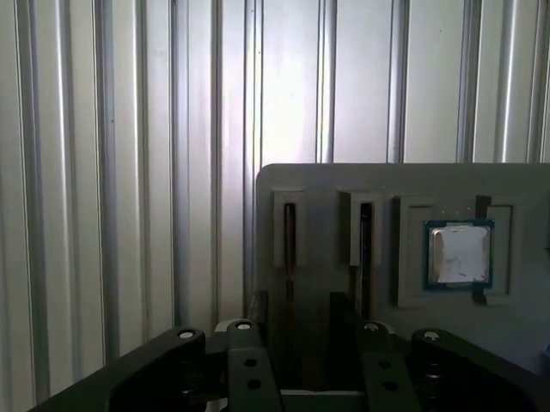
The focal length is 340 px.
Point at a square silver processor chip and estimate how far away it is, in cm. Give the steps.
Location: (459, 253)
Edges: (458, 285), (460, 223)
Size in pixels = √((460 - 458)² + (285 - 223)²) = 62 px
True size ≈ 3.3 cm
Distance from the camera = focal length × true size / size in pixels = 340 × 3.3 / 62 = 18.1 cm
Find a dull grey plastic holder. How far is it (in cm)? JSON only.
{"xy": [504, 319], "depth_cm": 18.7}
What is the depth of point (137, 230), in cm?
18.7
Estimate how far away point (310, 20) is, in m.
0.18
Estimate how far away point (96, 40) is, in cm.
17.9
